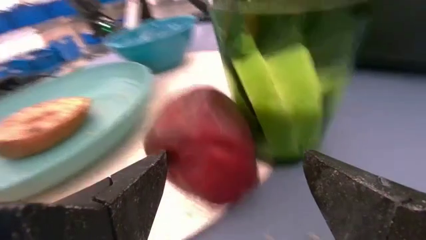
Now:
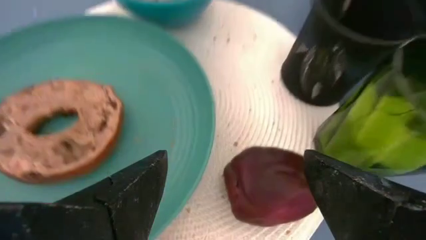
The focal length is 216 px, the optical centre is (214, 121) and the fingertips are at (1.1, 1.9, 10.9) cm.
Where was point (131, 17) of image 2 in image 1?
[125, 61]
